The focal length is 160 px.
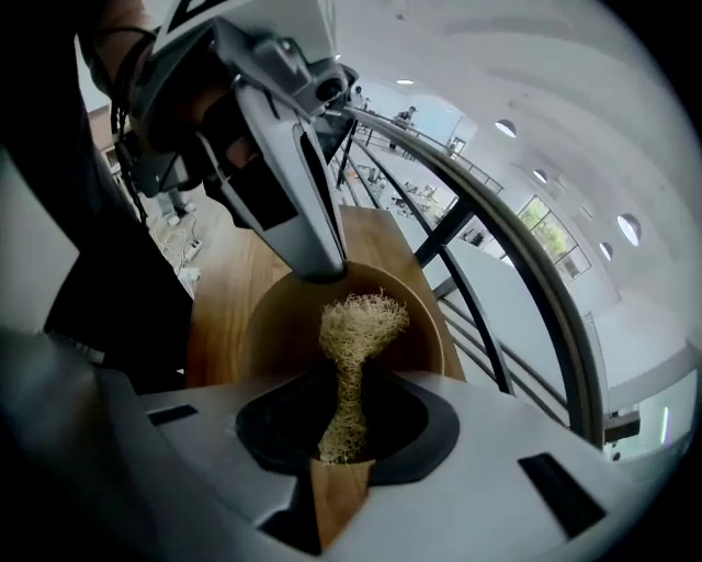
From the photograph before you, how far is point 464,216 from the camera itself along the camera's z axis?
42.1cm

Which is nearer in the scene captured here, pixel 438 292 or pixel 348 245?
pixel 348 245

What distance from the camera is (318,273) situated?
93mm

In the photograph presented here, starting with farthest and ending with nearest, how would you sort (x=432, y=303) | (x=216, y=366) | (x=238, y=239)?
(x=432, y=303)
(x=238, y=239)
(x=216, y=366)

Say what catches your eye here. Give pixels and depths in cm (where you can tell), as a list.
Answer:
- scrubber [361, 323]: 10.1 cm
- bowl [274, 329]

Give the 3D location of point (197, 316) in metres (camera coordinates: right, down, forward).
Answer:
(-0.300, 0.076, 0.260)

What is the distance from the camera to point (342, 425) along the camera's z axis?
86 millimetres

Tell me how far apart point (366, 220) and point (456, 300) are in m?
1.982

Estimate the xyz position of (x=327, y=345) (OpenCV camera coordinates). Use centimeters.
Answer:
(-1.3, 4.3, 10.2)

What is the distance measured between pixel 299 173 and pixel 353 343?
3.76 inches

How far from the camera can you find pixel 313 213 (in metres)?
0.070

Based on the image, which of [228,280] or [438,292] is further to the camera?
[438,292]

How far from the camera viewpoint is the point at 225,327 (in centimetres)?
27.0

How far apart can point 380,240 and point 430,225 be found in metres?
0.220

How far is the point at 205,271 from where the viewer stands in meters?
0.313

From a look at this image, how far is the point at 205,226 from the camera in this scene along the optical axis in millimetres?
374

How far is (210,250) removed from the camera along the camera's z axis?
342 millimetres

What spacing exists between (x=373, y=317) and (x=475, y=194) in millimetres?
497
